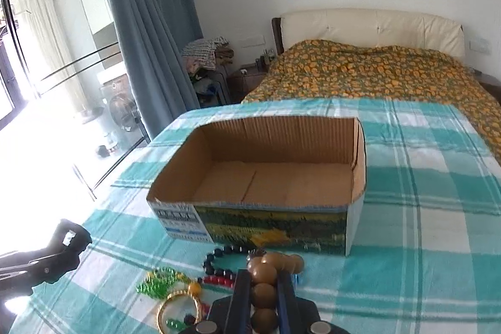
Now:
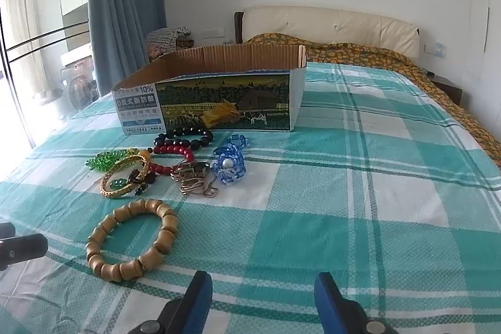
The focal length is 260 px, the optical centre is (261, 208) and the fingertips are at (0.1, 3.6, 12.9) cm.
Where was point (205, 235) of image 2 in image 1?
out of view
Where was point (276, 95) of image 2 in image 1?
[332, 228]
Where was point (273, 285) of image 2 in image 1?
out of view
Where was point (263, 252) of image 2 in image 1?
out of view
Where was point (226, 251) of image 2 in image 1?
out of view
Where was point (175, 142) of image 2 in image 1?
[226, 274]
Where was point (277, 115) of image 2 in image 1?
[333, 245]
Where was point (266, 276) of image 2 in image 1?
out of view
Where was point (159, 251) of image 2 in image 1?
out of view
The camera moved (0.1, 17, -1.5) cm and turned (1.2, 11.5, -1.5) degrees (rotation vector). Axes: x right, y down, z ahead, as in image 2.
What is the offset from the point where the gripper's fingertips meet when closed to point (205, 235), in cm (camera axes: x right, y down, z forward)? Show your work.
Match in image 1: out of view, so can't triangulate
Depth ≈ 20.8 cm
Right of the camera ≈ -4.6 cm
Down from the camera ≈ 2.3 cm
From the fingertips = (right, down, depth) - fingertips = (-4.6, 2.3, 20.8) - (0.1, 3.6, 12.9) = (-4.7, -1.3, 7.9) cm
Between the fingers? no
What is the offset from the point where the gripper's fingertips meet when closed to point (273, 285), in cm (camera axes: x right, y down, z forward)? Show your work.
Match in image 1: out of view, so can't triangulate
Depth ≈ 17.2 cm
Right of the camera ≈ 0.8 cm
Down from the camera ≈ 5.3 cm
From the fingertips = (right, down, depth) - fingertips = (0.8, 5.3, 17.2) - (0.1, 3.6, 12.9) = (0.7, 1.7, 4.3) cm
Between the fingers? no
